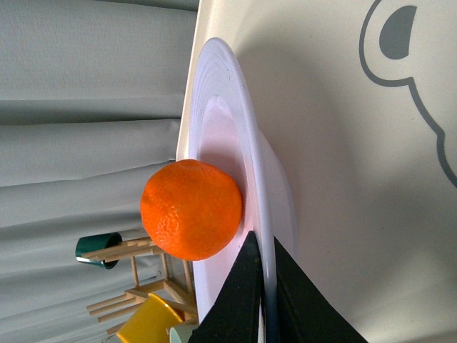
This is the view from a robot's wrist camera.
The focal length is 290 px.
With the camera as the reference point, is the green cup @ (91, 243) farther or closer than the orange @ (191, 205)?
farther
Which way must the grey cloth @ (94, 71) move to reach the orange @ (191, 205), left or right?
right
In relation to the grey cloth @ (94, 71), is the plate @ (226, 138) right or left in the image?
right
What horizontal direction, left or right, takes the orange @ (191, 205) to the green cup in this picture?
left
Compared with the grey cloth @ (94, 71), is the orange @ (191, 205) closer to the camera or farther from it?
closer
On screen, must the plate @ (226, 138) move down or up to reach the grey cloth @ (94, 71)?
up
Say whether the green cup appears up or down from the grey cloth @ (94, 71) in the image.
down
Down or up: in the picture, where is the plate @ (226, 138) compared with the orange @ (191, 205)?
up
